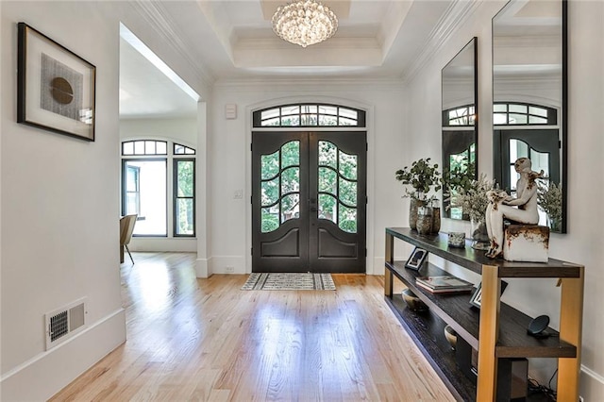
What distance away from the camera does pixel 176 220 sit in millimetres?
6902

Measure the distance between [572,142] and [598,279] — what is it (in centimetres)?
66

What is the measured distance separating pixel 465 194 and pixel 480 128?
0.69m

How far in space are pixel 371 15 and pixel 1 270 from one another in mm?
3732

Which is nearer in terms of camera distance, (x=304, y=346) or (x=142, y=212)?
(x=304, y=346)

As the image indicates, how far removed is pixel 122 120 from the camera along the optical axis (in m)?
6.84

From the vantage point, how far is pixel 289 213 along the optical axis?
187 inches

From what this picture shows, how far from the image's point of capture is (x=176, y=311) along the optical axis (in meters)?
3.18

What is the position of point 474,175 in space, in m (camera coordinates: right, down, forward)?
(1.30, -0.19, 2.54)

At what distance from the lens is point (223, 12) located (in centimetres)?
345

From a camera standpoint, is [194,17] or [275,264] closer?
[194,17]

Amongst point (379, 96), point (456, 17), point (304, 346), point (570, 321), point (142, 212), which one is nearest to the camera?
point (570, 321)

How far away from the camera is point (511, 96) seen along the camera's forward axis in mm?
2109

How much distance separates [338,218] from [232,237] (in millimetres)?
1507

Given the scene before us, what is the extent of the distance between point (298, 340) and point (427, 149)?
8.03 ft

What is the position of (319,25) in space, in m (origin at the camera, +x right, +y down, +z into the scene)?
(0.16, -1.60, 3.07)

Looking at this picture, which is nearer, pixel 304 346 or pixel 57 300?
pixel 57 300

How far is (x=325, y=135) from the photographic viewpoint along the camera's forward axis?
4.69m

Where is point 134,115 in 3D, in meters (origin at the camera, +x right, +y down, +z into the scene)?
(-3.28, -1.67, 6.62)

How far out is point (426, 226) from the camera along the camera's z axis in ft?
9.06

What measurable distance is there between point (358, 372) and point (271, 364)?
548 mm

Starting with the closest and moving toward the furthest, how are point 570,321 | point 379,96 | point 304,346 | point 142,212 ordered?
point 570,321
point 304,346
point 379,96
point 142,212

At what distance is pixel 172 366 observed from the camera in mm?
2143
